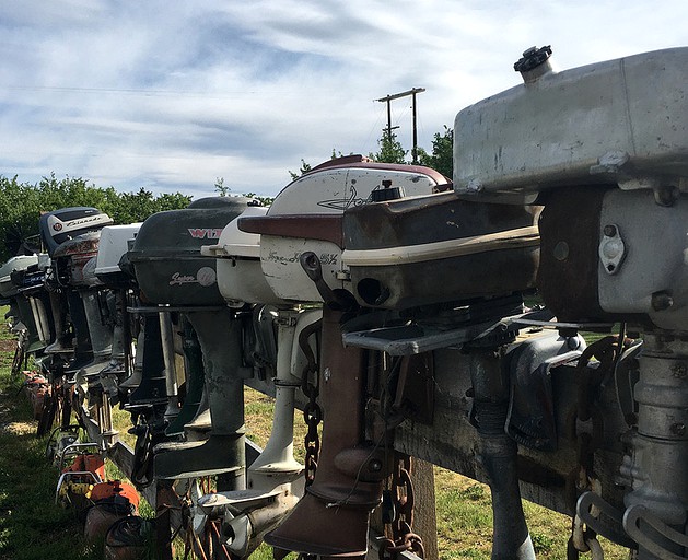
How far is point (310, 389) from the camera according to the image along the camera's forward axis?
1.88 meters

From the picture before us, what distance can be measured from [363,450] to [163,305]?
1.36 m

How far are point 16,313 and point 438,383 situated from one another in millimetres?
8686

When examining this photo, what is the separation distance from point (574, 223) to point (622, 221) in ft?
0.25

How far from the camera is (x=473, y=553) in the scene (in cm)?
357

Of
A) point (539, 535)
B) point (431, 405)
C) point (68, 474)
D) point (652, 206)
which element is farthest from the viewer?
point (68, 474)

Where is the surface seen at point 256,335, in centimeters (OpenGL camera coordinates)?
(-29, -18, -253)

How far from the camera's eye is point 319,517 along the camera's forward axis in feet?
5.50

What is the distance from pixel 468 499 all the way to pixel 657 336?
3.61m

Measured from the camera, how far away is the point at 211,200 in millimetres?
2816

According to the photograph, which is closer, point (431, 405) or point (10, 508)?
point (431, 405)

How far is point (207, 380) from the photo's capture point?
265cm

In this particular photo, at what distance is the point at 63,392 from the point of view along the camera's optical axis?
688 centimetres

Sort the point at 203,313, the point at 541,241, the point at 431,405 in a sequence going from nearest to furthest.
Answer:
the point at 541,241 → the point at 431,405 → the point at 203,313

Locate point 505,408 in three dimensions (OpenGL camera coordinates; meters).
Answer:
(0.28, -0.22, -1.29)

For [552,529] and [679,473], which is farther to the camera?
[552,529]

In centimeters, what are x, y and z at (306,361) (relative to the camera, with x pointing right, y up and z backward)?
(-10, -22, -206)

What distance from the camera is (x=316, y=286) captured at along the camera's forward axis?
5.35 ft

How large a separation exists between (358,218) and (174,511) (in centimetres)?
288

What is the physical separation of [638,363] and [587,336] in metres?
7.03

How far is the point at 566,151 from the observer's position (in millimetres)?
936

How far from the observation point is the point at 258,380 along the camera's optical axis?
2.68 m

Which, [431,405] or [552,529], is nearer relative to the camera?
[431,405]
